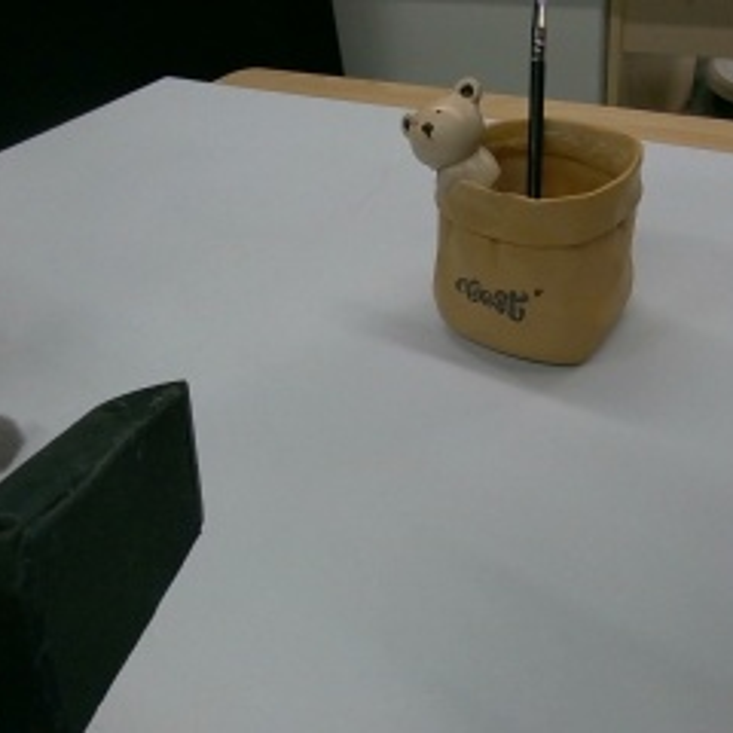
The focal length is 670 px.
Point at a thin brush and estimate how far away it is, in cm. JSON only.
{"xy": [536, 93], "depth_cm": 26.8}
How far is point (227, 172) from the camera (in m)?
0.469
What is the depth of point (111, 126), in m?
0.578
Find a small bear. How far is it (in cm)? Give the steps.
Pixel: (444, 129)
Endpoints: (410, 148), (485, 129)
Apparent span = sqrt((485 - 410)^2 + (148 - 129)^2) = 77 px
Physical span ≈ 2.7 cm
Distance = focal length * physical span / apparent span = 670 * 2.7 / 77 = 23.5 cm
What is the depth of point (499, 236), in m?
0.240
